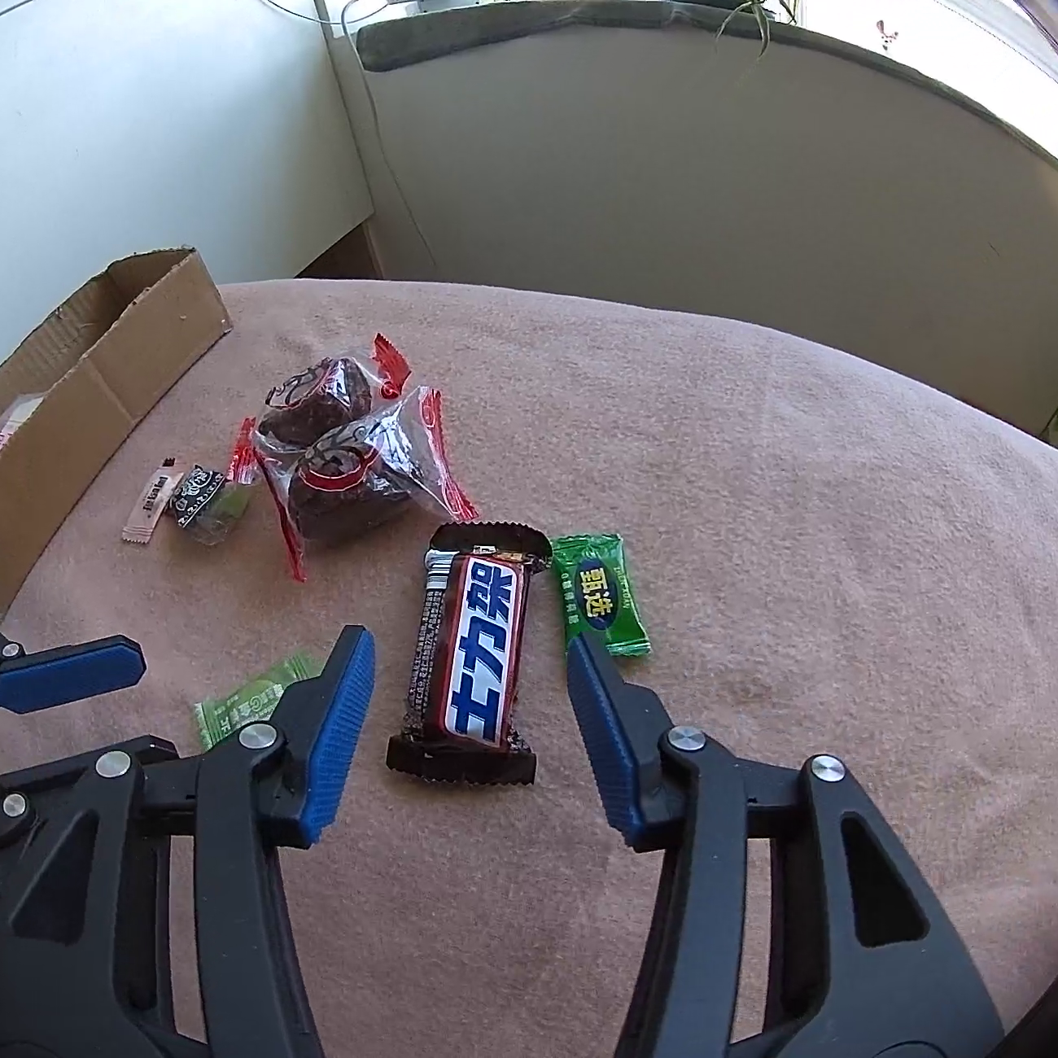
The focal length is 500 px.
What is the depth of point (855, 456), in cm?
15.8
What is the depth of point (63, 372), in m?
0.304
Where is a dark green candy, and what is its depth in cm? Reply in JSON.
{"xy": [595, 592], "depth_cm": 14.7}
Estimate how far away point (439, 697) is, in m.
0.125
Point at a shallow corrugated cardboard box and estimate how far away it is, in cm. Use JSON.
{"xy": [111, 351], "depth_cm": 21.6}
